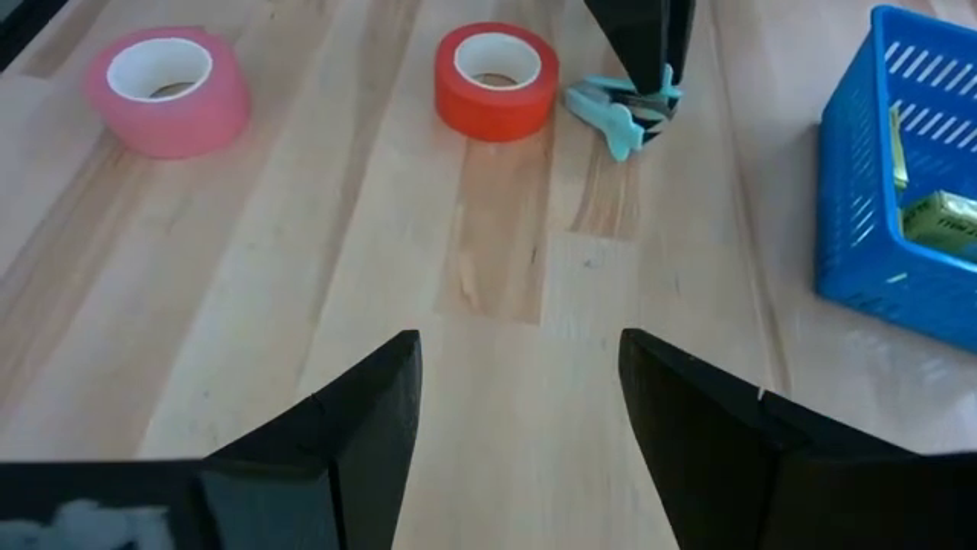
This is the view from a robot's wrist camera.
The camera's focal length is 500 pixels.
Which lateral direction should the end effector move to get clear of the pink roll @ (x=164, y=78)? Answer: right
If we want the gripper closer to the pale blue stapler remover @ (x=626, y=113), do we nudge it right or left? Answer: right
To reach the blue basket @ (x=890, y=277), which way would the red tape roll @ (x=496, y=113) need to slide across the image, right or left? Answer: right
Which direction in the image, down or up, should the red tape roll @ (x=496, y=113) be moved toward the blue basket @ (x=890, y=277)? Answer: down
